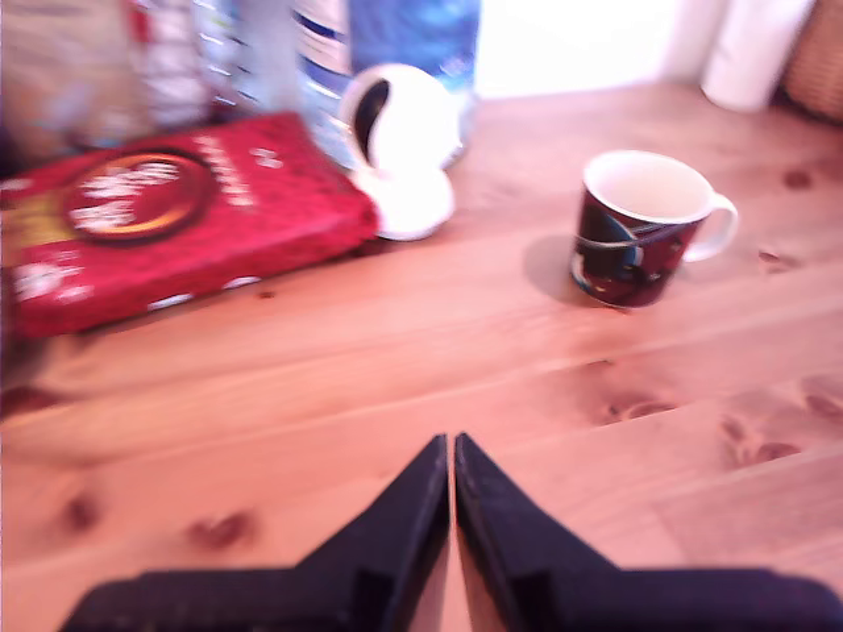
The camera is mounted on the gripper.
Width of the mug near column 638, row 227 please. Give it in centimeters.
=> approximately 10.8 centimeters
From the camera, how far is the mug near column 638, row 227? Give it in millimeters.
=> approximately 365 millimeters
